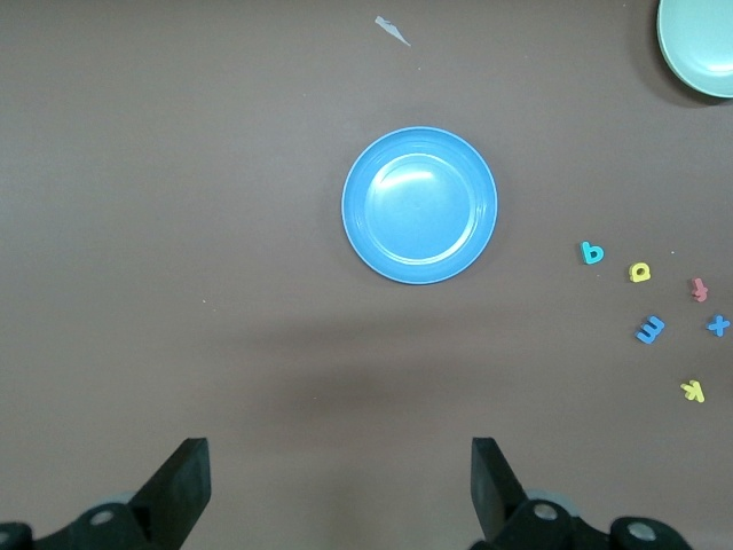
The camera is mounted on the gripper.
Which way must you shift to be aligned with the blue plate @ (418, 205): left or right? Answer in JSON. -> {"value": "right"}
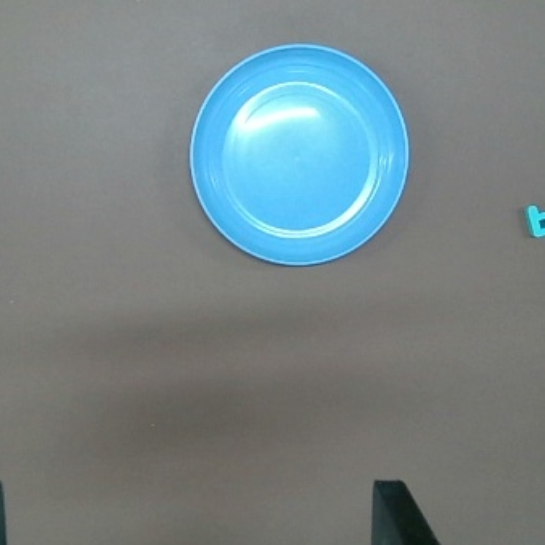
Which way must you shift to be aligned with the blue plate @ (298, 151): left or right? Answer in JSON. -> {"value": "right"}
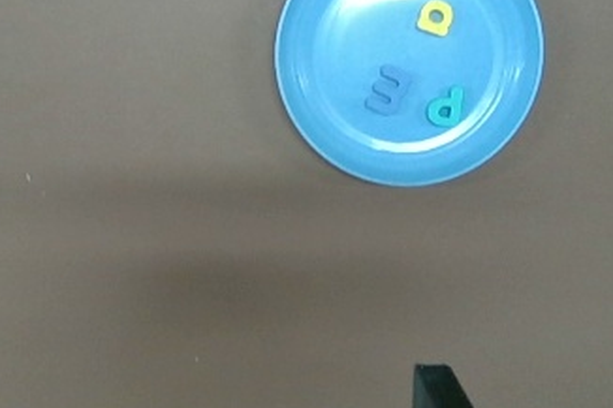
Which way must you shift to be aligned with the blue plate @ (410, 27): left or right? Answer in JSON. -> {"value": "right"}
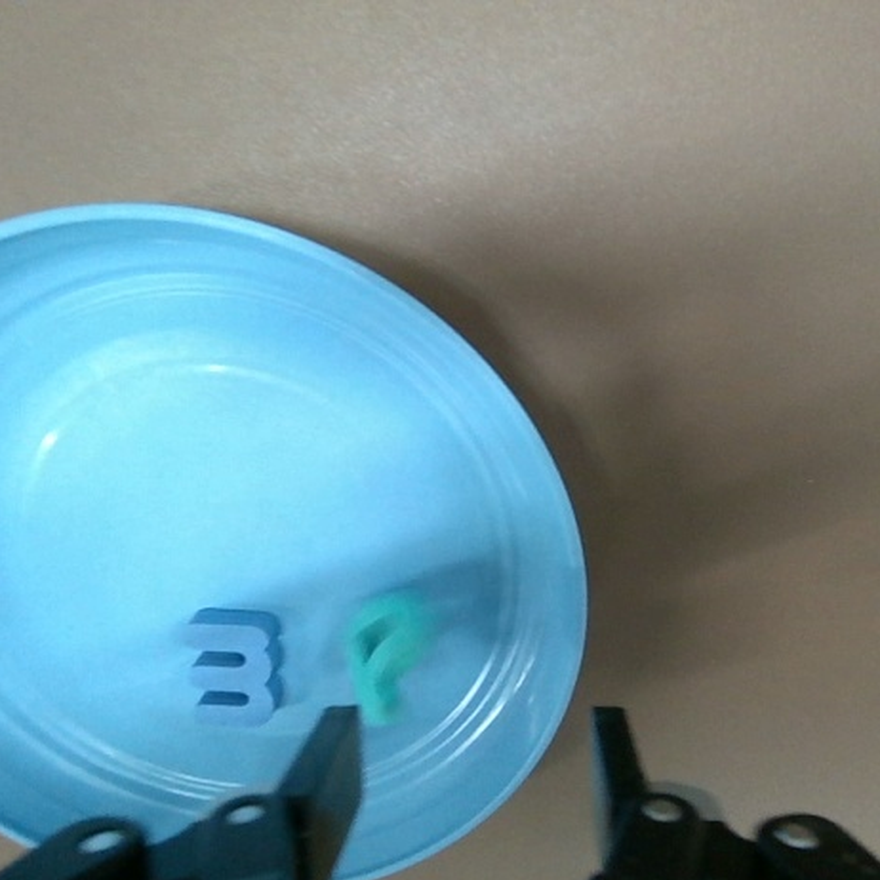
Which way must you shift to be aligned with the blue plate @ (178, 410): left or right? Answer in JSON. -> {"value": "left"}
